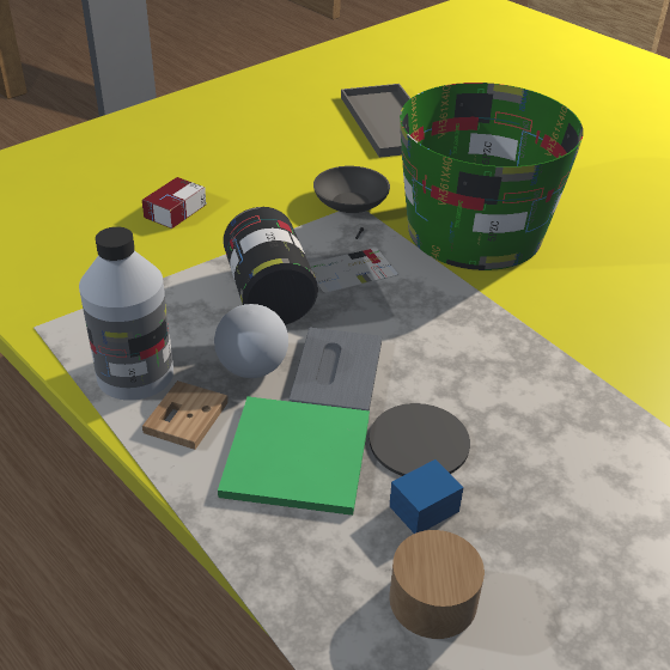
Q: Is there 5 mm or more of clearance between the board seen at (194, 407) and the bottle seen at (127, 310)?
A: Yes.
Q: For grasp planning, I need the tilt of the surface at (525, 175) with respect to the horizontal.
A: 84 deg.
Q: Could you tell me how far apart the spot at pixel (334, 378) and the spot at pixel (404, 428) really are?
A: 86 mm.
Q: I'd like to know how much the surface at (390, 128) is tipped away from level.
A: 0 deg.
